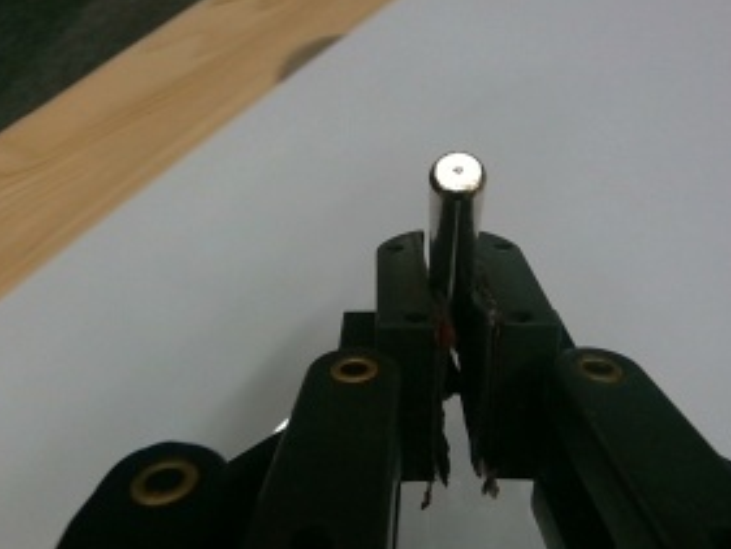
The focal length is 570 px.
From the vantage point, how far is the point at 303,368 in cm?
15.1

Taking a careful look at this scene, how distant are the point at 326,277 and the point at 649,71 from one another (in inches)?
5.53

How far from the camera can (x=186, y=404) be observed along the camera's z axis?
0.148 metres

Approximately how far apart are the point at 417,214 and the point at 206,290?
0.217 ft

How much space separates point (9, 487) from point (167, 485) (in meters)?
0.107

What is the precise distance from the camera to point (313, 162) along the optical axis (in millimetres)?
186

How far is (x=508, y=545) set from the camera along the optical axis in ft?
0.413

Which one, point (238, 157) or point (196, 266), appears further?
point (238, 157)

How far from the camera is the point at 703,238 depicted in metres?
0.162

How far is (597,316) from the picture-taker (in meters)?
0.152

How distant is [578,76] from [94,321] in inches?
7.03

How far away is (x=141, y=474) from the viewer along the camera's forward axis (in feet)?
0.202

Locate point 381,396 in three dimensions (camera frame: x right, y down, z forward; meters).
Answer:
(0.002, 0.015, 0.069)

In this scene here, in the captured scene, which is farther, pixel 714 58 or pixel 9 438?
pixel 714 58

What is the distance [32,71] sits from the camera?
1.230 m

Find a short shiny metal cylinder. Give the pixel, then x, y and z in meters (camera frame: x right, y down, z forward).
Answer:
(456,206), at (0.013, -0.010, 0.080)

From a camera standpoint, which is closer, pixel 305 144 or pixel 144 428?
pixel 144 428

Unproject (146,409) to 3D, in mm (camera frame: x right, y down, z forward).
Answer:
(-56, 35, 148)
